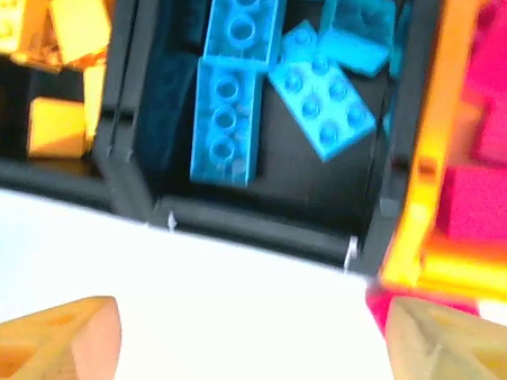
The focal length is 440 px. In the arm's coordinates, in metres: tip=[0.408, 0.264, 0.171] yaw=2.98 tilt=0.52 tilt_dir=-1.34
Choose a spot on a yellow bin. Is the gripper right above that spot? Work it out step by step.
Yellow bin: pixel (431, 117)
Going straight down, the gripper lands at: (307, 236)
Gap right in the image ≈ 0.049 m
Gap up in the image ≈ 0.050 m
Image right, in the arm's axes = (cos(yaw), sin(yaw)) = (cos(2.98), sin(2.98)) = (-0.987, 0.161)
Image up, in the arm's axes = (-sin(yaw), cos(yaw)) = (-0.161, -0.987)
Move = gap right × image right + gap up × image up = 0.049 × (-0.987, 0.161) + 0.050 × (-0.161, -0.987) = (-0.056, -0.041) m
Target = tip + move = (0.408, 0.264) + (-0.056, -0.041) = (0.352, 0.223) m
Distance to move = √((-0.056)² + (-0.041)²) = 0.069 m
Lined up (within 0.02 m)? 0.069 ≥ 0.02, so no
